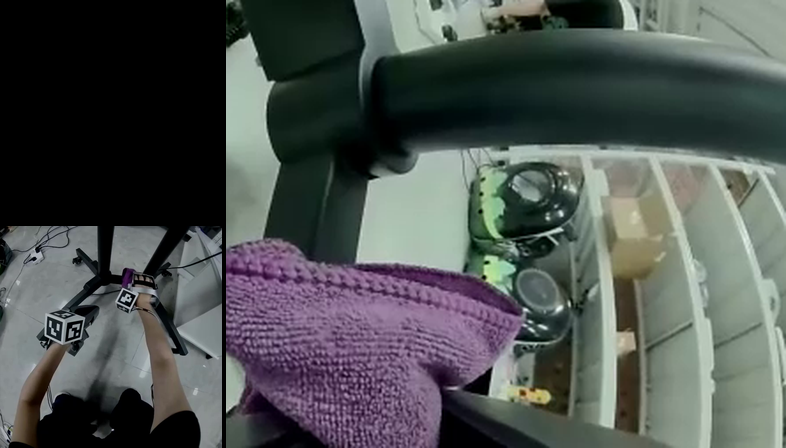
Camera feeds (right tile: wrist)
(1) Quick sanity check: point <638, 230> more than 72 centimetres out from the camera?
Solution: yes
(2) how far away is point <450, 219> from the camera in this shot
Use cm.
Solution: 81.3 centimetres
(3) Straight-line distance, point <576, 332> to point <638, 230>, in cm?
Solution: 71.2 centimetres
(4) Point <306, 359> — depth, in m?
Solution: 0.046 metres
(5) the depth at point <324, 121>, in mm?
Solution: 94 millimetres
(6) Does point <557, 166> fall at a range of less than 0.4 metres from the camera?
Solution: no
